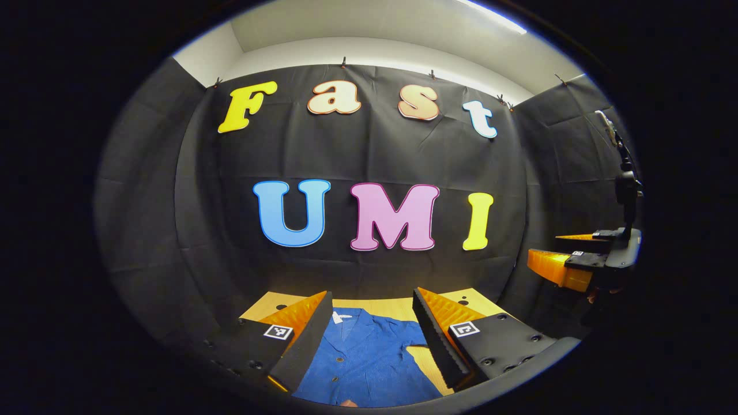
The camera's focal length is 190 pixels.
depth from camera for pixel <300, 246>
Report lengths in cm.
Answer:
73.3 cm.
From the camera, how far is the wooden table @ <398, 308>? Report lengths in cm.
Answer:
71.1 cm.
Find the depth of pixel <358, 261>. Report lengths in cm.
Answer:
77.1 cm.
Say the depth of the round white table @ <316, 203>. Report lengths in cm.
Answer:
I can't tell, because I don't see any round white table.
